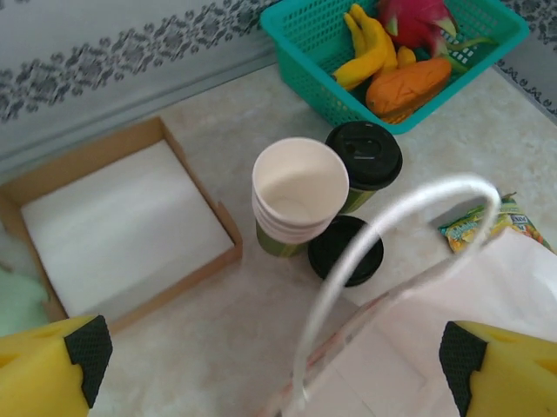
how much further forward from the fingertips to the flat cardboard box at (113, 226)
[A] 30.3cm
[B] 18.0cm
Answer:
A
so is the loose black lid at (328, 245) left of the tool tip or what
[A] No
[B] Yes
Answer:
A
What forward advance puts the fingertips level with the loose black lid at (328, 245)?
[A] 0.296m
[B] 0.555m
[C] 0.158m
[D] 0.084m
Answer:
A
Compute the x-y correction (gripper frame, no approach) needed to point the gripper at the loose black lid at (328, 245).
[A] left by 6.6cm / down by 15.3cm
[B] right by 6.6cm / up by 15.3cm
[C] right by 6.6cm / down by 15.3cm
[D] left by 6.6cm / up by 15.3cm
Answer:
C
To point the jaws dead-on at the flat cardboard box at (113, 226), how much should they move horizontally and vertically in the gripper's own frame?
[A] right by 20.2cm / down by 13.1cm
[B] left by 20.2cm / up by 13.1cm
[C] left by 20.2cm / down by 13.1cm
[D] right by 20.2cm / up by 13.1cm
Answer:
C
